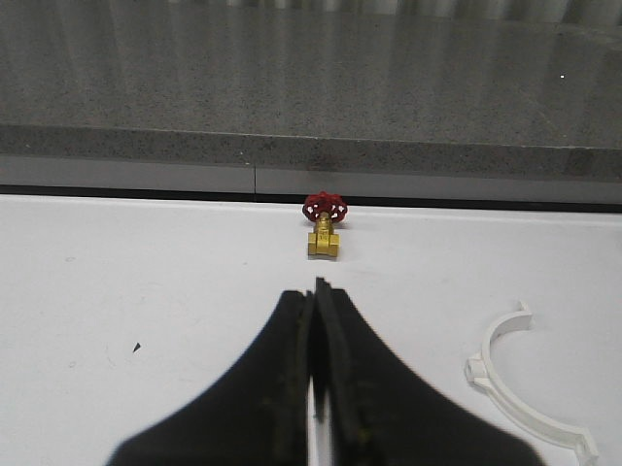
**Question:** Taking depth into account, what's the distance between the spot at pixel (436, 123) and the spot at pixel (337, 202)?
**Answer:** 167 mm

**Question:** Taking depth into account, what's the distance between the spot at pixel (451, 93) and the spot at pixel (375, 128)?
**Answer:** 172 mm

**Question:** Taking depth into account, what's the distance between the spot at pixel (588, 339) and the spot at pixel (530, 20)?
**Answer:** 848 mm

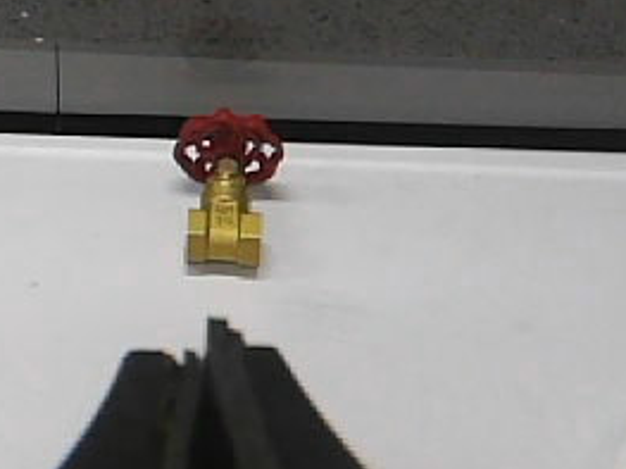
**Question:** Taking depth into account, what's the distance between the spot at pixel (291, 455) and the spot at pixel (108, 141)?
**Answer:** 515 mm

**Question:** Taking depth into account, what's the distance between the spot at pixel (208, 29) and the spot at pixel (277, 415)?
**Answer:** 474 mm

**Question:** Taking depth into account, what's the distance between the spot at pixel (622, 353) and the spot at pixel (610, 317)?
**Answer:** 21 mm

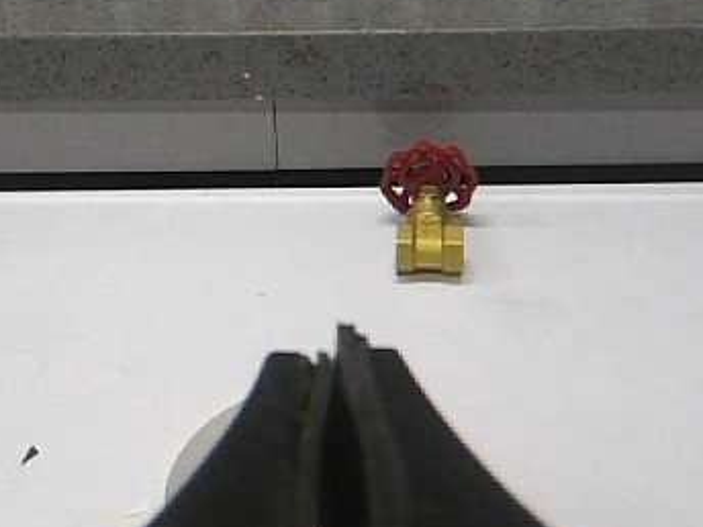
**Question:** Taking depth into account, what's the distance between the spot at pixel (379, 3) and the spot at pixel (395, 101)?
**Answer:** 66 mm

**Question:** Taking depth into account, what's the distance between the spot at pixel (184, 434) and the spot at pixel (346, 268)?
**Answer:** 142 mm

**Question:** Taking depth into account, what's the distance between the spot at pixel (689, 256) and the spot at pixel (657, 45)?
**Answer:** 116 mm

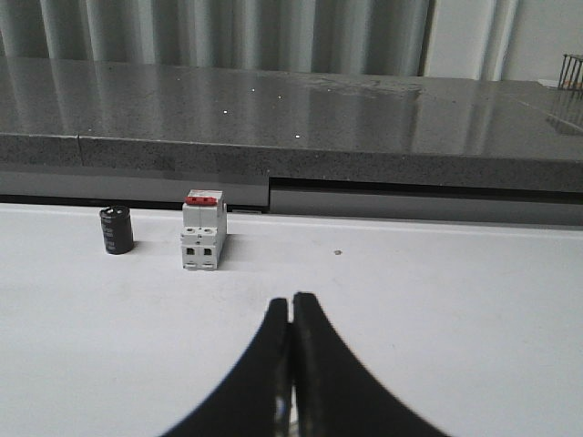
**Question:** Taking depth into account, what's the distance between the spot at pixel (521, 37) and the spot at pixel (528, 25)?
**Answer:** 31 mm

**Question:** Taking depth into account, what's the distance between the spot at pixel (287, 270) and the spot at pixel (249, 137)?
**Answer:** 190 mm

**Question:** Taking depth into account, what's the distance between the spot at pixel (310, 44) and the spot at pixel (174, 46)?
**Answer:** 338 mm

